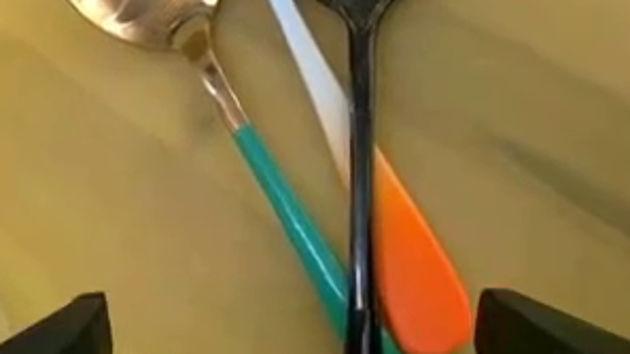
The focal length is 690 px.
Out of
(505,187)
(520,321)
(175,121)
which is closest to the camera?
(520,321)

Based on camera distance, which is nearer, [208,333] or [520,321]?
[520,321]

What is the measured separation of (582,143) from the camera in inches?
5.54

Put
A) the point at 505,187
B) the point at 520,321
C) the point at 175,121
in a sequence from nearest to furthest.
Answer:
the point at 520,321
the point at 505,187
the point at 175,121

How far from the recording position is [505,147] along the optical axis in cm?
14.4

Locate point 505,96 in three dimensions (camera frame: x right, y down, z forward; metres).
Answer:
(0.038, -0.016, 0.146)

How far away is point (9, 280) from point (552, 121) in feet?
0.44

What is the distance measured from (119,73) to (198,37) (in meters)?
0.02

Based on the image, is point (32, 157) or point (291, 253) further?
point (32, 157)

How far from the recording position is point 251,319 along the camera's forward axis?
152 millimetres

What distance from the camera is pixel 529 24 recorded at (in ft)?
0.48

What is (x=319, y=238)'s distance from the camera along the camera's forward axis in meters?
0.15

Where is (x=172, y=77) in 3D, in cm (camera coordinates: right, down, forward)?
(-3.5, -2.4, 16.6)

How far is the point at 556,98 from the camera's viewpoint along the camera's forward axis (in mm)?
143

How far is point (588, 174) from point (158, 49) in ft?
0.32

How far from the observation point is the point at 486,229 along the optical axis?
0.467 ft

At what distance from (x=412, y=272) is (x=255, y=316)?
3.6 cm

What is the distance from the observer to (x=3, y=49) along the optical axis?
0.18 m

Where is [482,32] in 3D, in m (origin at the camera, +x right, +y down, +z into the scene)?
(0.034, -0.030, 0.149)

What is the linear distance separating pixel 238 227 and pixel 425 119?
0.154 ft

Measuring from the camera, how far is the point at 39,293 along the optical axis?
16.6cm

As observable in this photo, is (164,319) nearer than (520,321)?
No
